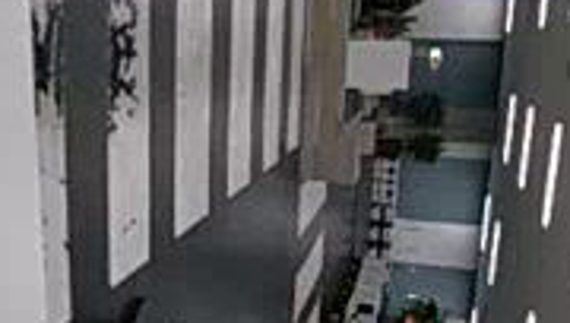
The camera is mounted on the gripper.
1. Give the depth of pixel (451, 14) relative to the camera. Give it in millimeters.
14148
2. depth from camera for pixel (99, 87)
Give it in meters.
2.458
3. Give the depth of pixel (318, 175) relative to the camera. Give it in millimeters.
6864
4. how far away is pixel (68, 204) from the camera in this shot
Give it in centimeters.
228.1
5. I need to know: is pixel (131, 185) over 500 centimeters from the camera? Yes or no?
no
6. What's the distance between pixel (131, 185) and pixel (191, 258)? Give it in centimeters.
96.5
